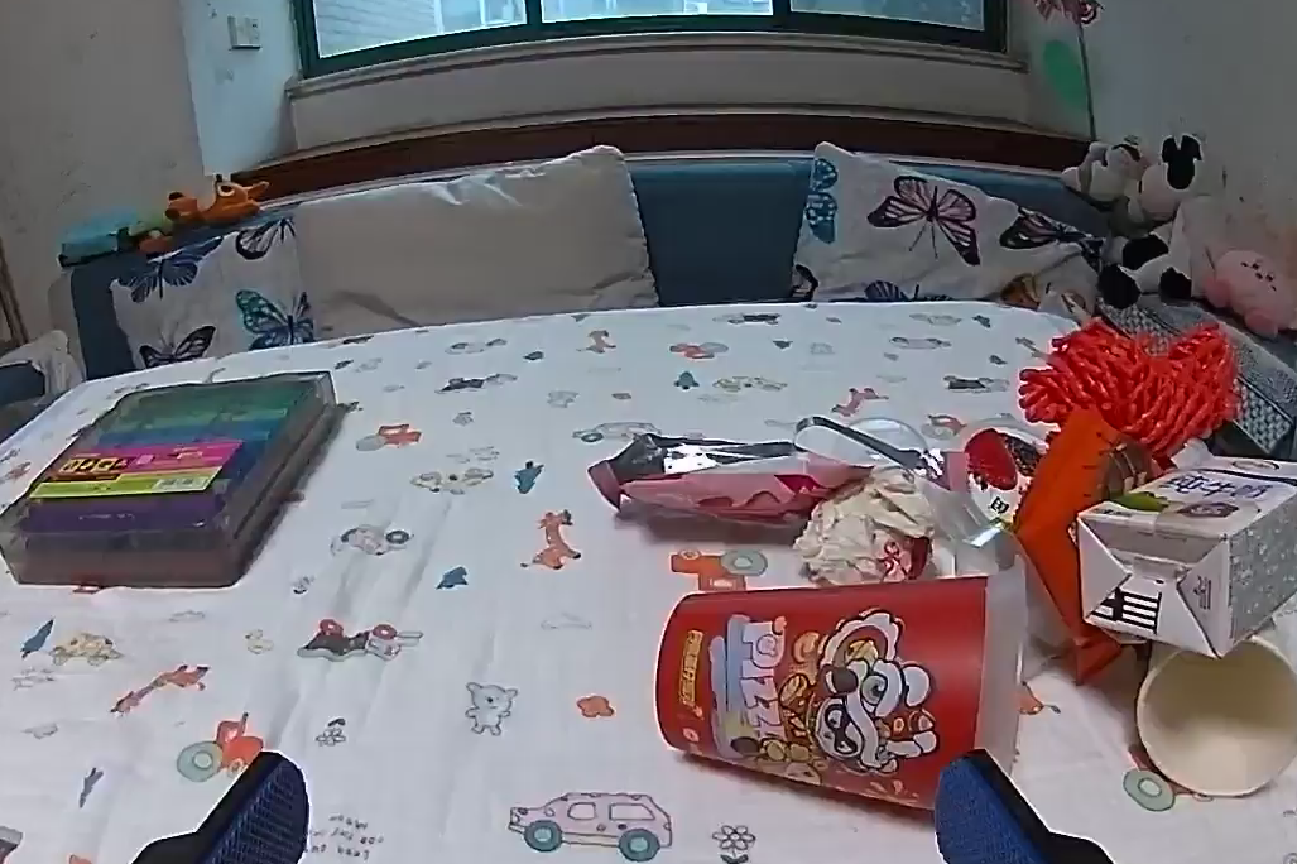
[request] Judging by the image, how wide do you think the red printed paper cup is?
[reply] 64 millimeters
